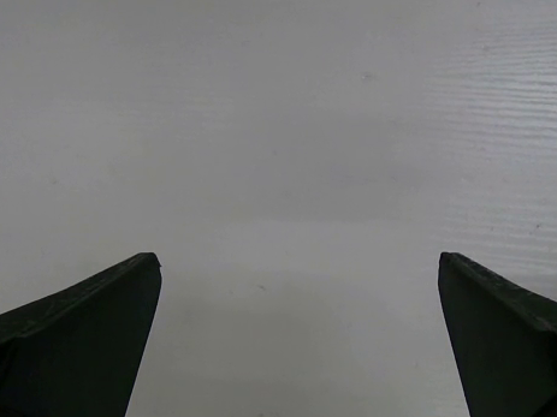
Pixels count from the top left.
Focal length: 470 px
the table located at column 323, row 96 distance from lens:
9.9 in
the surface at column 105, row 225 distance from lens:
11.2 in
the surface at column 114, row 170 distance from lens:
11.1 in
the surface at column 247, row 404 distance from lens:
10.5 in
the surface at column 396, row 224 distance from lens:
9.6 in
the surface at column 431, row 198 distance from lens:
9.4 in
